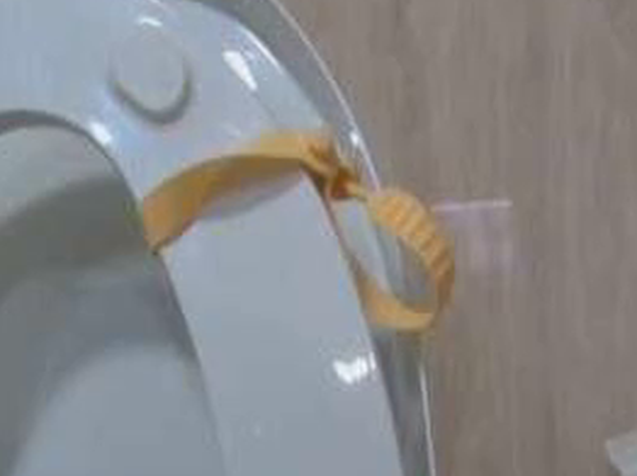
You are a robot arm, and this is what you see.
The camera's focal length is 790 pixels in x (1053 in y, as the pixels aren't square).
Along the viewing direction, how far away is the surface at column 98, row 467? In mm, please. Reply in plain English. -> The distance from the camera to the surface at column 98, row 467 is 457 mm.
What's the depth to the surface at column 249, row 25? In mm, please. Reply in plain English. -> The distance from the camera to the surface at column 249, row 25 is 472 mm.
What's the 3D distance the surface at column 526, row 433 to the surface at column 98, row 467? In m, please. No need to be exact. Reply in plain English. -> The actual distance between the surface at column 526, row 433 and the surface at column 98, row 467 is close to 0.37 m.
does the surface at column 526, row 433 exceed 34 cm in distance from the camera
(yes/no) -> Yes
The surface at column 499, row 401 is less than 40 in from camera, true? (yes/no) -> Yes
